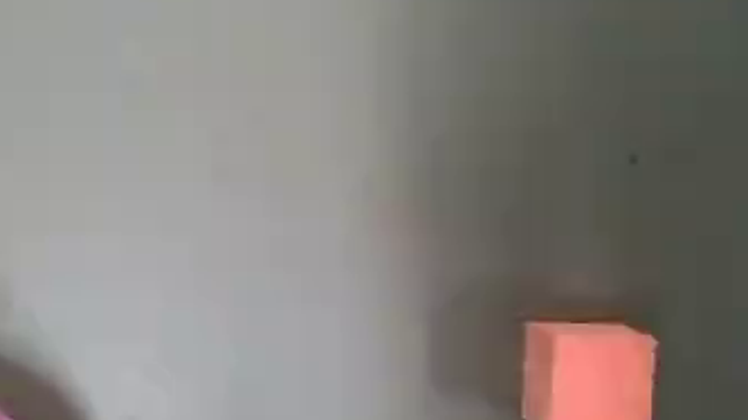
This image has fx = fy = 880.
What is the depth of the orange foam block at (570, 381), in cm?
52.8
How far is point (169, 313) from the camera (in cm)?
57.0
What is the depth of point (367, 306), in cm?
56.5
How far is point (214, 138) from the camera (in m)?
0.55
